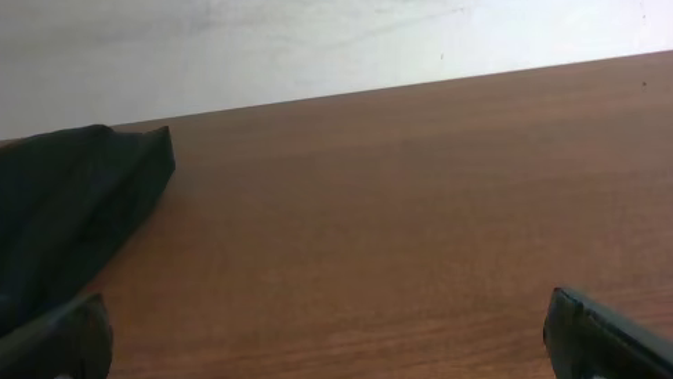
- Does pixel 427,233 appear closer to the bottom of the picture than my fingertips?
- No.
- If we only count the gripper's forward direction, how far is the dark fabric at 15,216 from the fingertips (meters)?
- 0.220 m.
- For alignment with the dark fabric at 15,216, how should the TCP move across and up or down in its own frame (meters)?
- 0.247 m left, then 0.125 m down.
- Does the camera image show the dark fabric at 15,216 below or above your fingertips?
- Above.
